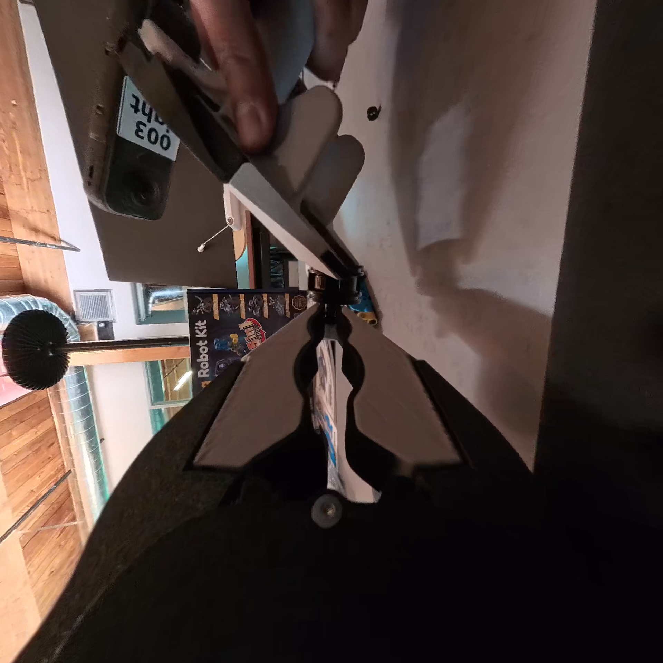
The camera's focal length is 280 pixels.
How much farther away does the dark kit box at <233, 330> sit than the hub at <333, 285>, in inches?
Answer: 15.0 inches
From where this photo was taken, how far away is pixel <57, 262>, in inches?
Answer: 126.9 inches
Depth of pixel <226, 75> from the viewer, in inches?
Answer: 4.6 inches
camera to pixel <392, 82> distance pls
I need it in inches.
Answer: 6.6 inches
